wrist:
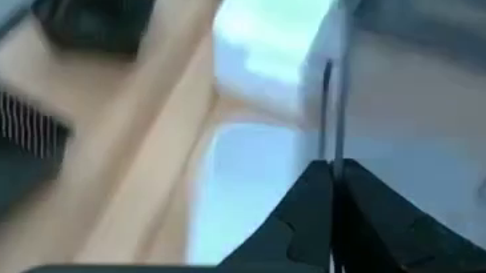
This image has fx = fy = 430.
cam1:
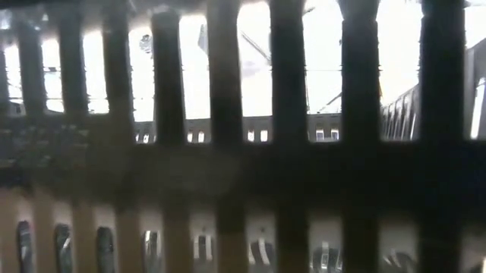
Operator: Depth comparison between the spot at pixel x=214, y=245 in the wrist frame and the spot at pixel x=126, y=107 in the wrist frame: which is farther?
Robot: The spot at pixel x=126, y=107 in the wrist frame
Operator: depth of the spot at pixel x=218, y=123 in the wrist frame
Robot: Approximately 0.427 metres
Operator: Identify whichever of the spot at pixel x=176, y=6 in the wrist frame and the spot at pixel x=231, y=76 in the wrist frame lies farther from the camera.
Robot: The spot at pixel x=176, y=6 in the wrist frame
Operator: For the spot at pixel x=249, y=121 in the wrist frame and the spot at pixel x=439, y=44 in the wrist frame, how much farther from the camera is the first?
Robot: Approximately 0.213 metres
